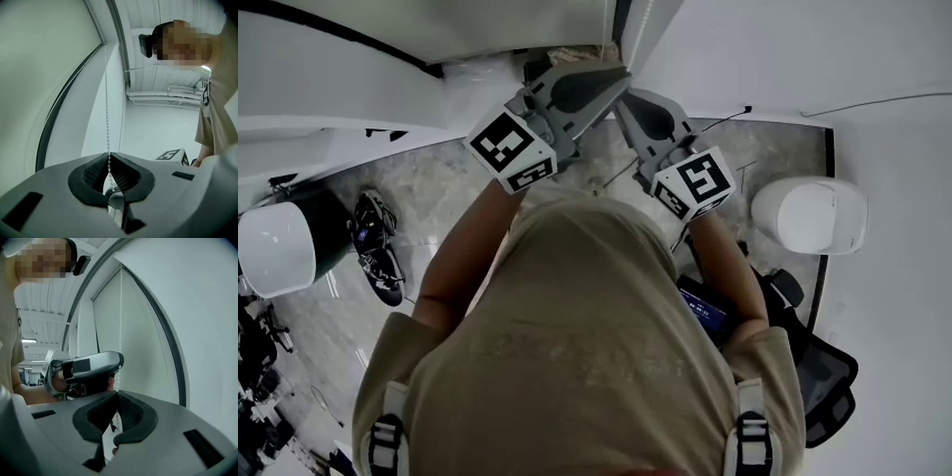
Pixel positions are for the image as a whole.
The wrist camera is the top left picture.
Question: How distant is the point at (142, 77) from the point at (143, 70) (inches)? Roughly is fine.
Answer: 8 in

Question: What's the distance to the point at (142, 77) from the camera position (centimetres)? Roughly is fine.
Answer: 154 cm

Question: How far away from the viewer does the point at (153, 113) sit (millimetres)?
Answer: 1803 mm

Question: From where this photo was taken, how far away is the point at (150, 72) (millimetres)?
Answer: 1372 mm

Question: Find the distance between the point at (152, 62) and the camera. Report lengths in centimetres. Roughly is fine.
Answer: 116 cm

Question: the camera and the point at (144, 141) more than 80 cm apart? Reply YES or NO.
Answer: YES

